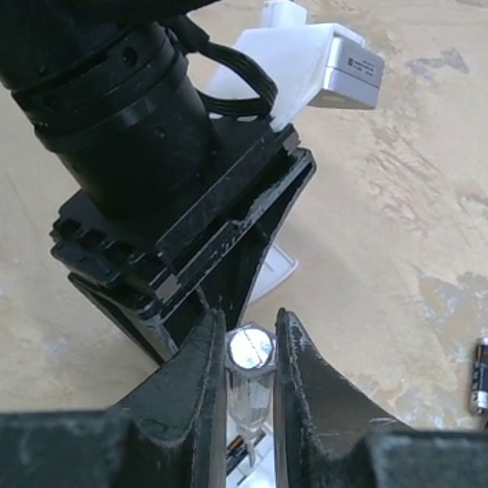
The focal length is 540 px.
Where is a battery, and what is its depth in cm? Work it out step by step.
Pixel: (483, 370)
Endpoints: (479, 414), (485, 338)
Span in the image = √((485 - 479)² + (414 - 338)²) = 76 px
Real span ≈ 4.2 cm
Depth = focal length × real span / span in the image = 540 × 4.2 / 76 = 29.8 cm
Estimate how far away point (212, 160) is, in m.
0.201
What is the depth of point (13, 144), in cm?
35.1
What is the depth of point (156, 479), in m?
0.044
